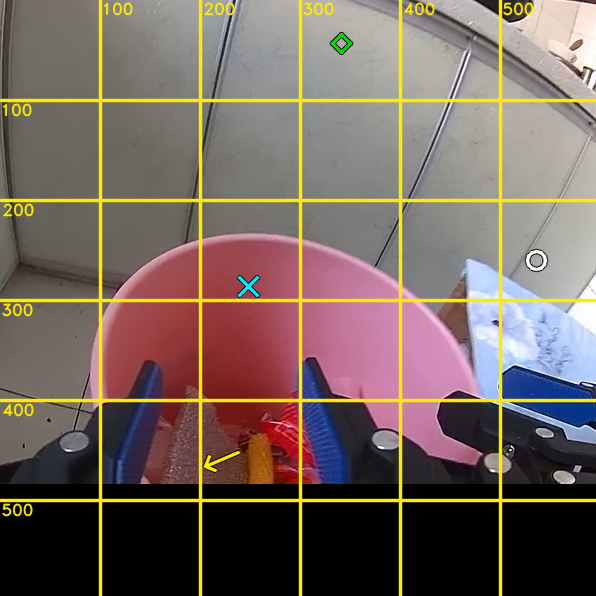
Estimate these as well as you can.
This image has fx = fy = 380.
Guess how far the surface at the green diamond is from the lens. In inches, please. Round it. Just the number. 22
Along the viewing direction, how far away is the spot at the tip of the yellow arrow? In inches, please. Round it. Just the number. 9
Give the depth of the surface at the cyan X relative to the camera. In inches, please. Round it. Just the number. 11
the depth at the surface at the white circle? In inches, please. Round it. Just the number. 34
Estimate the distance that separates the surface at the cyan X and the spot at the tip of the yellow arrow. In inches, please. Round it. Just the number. 5
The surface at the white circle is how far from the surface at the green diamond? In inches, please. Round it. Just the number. 28
